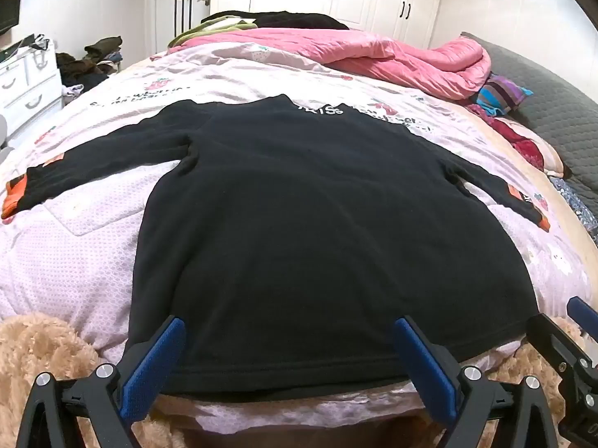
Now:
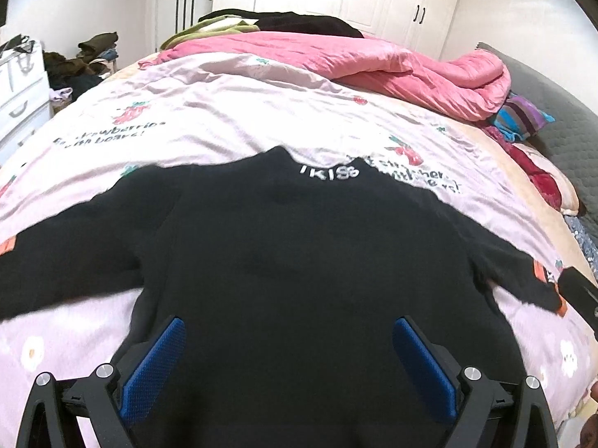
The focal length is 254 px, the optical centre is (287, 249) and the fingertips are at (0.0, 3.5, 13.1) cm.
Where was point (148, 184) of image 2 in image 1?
[187, 110]
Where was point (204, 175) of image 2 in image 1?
[228, 107]
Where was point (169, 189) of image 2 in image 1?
[202, 114]
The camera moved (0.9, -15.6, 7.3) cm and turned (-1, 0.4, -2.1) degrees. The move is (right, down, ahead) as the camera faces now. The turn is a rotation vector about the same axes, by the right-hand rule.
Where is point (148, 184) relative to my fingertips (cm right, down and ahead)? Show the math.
Same point in image 1: (187, 110)
Lens distortion: too large to triangulate
Estimated depth: about 25.5 cm
Right of the camera: about -16.0 cm
Down from the camera: about -7.5 cm
From the fingertips = (right, down, depth) - fingertips = (-16.0, -7.5, 25.5) - (0.0, 3.5, 13.1) = (-16.0, -11.0, 12.4) cm
Would closing now pinch that exact spot? no
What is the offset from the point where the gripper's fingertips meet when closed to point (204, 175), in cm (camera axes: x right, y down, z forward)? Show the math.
Same point in image 1: (228, 107)
Lens distortion: too large to triangulate
Estimated depth: about 28.6 cm
Right of the camera: about -9.9 cm
Down from the camera: about -8.9 cm
From the fingertips = (right, down, depth) - fingertips = (-9.9, -8.9, 28.6) - (0.0, 3.5, 13.1) = (-9.9, -12.4, 15.5) cm
Would closing now pinch that exact spot? no
